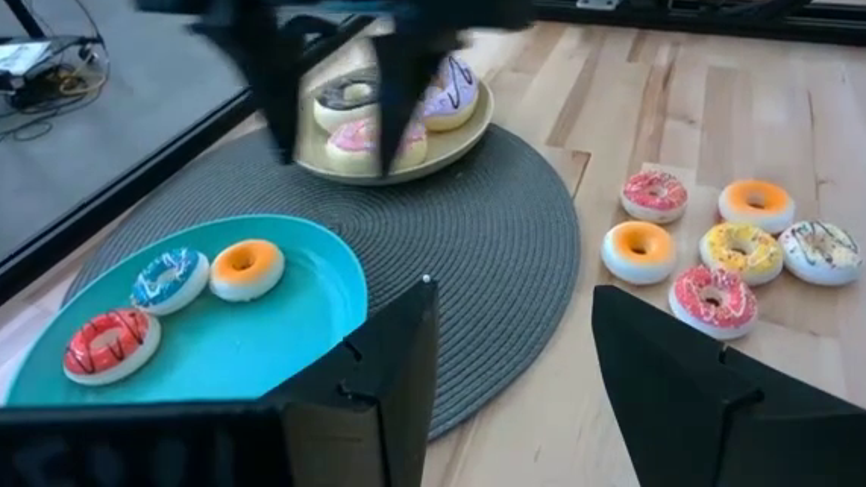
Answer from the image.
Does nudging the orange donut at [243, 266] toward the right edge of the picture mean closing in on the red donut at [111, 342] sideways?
No
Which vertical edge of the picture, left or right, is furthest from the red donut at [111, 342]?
Right
